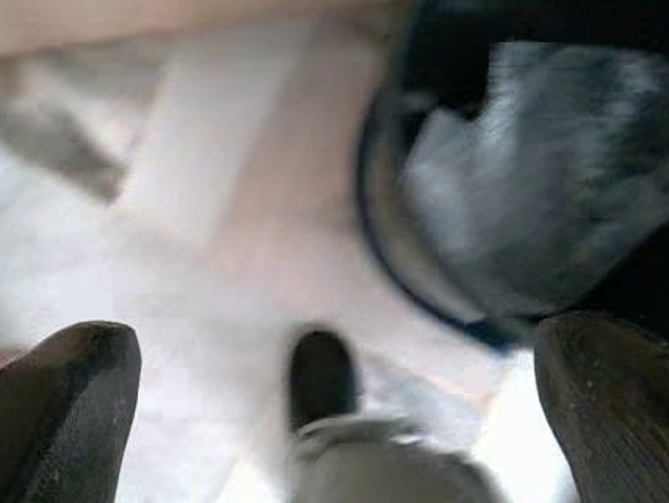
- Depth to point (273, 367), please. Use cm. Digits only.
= 60.9
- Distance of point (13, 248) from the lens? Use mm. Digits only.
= 624
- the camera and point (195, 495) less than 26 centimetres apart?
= No.
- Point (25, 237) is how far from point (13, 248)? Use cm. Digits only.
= 1.7
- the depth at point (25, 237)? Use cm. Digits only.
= 62.9
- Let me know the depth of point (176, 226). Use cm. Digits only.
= 62.7
